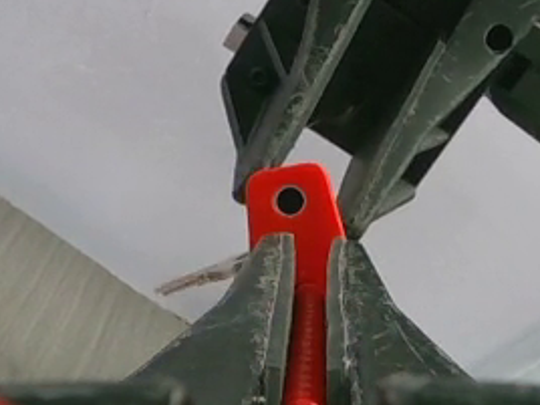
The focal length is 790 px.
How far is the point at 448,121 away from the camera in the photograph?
24.6cm

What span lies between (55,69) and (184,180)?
16.6 centimetres

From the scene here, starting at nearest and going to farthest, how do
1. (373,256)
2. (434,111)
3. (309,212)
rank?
1. (309,212)
2. (434,111)
3. (373,256)

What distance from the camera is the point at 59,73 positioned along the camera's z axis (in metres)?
0.768

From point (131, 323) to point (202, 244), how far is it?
0.424ft

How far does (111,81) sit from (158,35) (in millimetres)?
66

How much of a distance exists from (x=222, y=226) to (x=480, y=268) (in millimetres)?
280

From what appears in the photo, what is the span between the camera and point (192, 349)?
9.1 centimetres

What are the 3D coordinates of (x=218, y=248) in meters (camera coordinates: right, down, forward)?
(-0.053, 0.048, 0.845)

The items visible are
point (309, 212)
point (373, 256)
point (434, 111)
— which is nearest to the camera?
point (309, 212)

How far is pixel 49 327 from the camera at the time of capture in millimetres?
672

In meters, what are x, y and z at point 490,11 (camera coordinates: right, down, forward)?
(0.063, -0.055, 0.221)

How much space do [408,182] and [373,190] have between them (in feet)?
0.184

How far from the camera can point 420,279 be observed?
85.4 centimetres

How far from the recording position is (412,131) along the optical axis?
0.209 metres

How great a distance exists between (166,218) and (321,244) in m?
0.692

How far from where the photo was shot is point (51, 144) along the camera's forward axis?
800mm

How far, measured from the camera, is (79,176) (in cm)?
81.3

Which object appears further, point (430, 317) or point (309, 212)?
point (430, 317)

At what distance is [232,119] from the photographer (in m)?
0.240

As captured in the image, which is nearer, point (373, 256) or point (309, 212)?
point (309, 212)

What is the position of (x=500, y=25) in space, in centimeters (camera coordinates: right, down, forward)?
(6.7, -5.1, 22.4)
